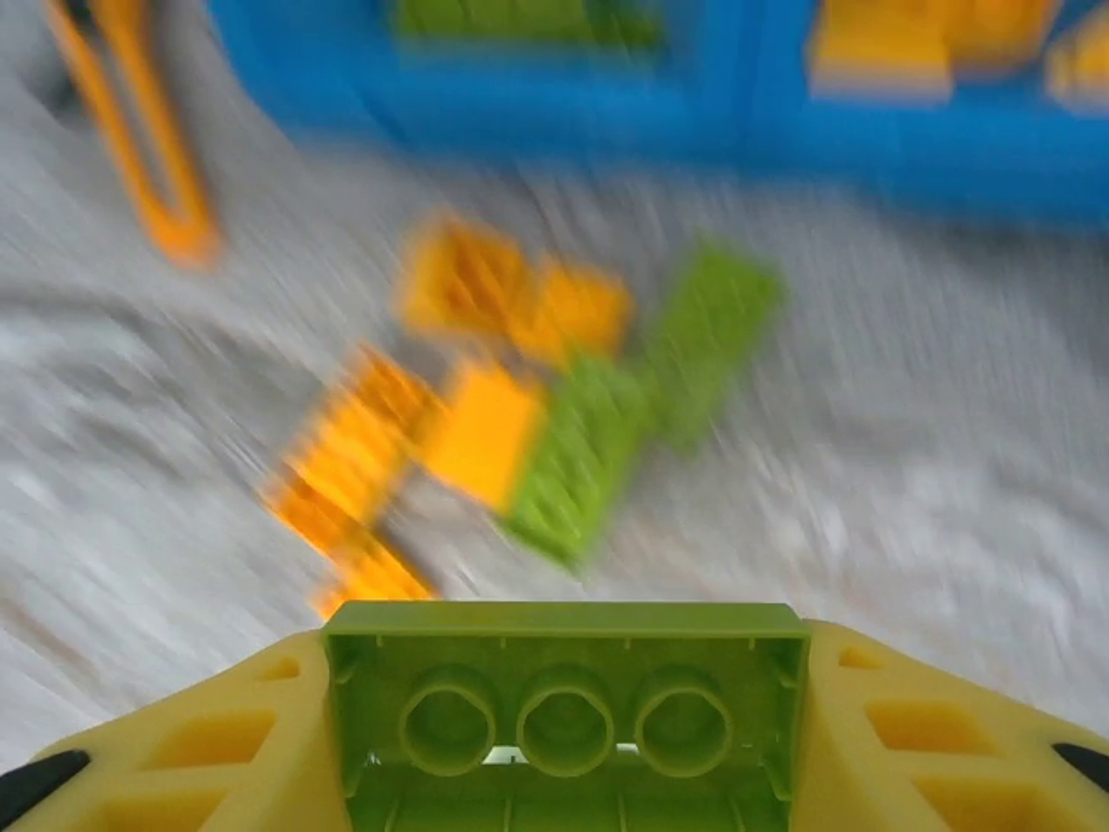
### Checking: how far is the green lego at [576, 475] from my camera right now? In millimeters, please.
210 millimeters.

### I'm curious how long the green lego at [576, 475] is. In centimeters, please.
6.3 centimeters.

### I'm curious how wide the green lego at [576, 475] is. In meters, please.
0.030 meters.

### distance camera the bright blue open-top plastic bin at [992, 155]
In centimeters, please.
17.0 centimeters.

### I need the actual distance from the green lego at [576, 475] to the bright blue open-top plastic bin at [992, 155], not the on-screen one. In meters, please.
0.141 meters.

